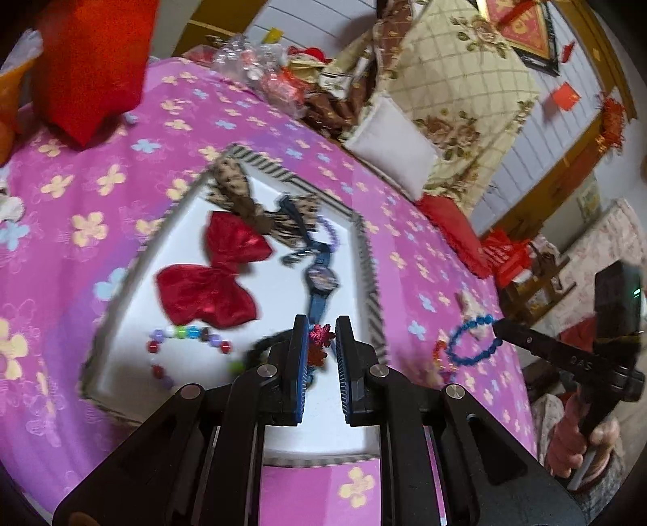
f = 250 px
(1) Estimate depth: point (135,327). Answer in a sentence.
Solution: The camera is 13.7 centimetres from point (135,327).
(2) What's the straight distance from point (135,327) over to point (322,317)? Tell me briefly.
Solution: approx 17.7 centimetres
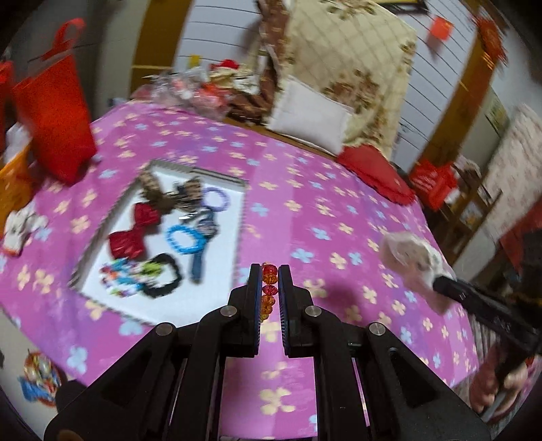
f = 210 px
(3) Estimate depth: point (177,130). Answer in a sentence.
Solution: The camera is 61.1 centimetres from point (177,130).
(4) What's the straight distance from point (290,333) over to point (355,312)? Tell me briefly.
Solution: approx 33.3 centimetres
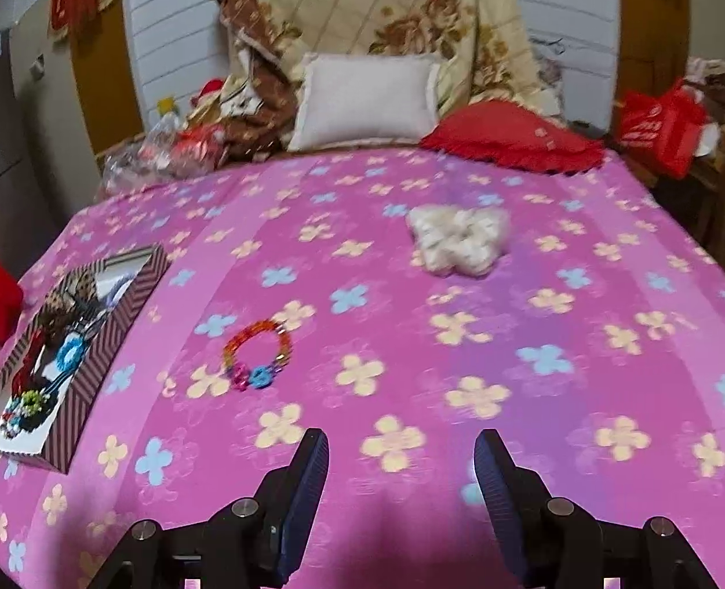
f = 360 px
(5) Estimate depth: point (660,282). Answer in a sentence.
Solution: The camera is 32.8 centimetres from point (660,282).
(6) What's the straight distance from point (455,177) over to point (660,282)? Tell me briefly.
Solution: approx 38.1 centimetres
